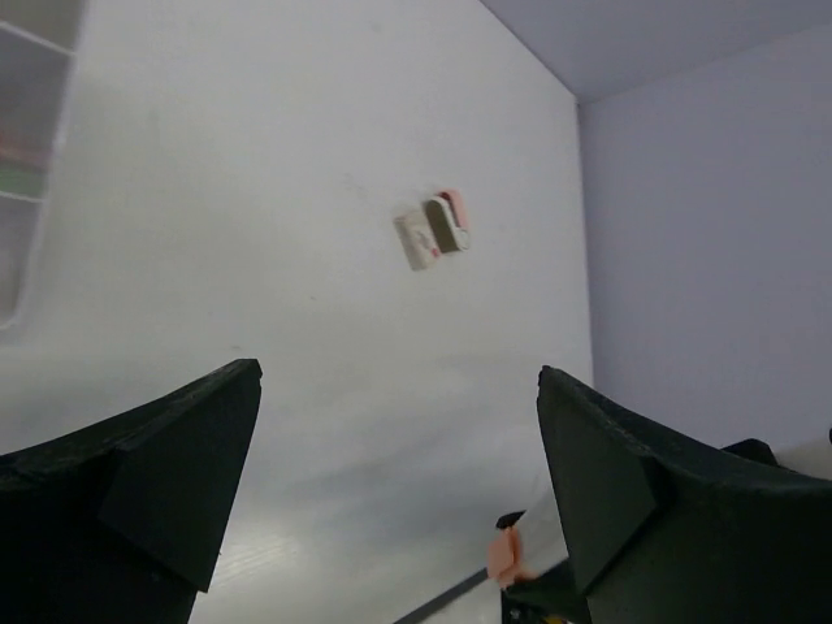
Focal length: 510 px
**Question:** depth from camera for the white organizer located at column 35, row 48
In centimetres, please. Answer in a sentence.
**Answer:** The distance from the camera to the white organizer is 17.5 centimetres.

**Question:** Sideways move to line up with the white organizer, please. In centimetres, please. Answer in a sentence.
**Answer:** The TCP must translate sideways to align with the white organizer, by 12.6 centimetres left.

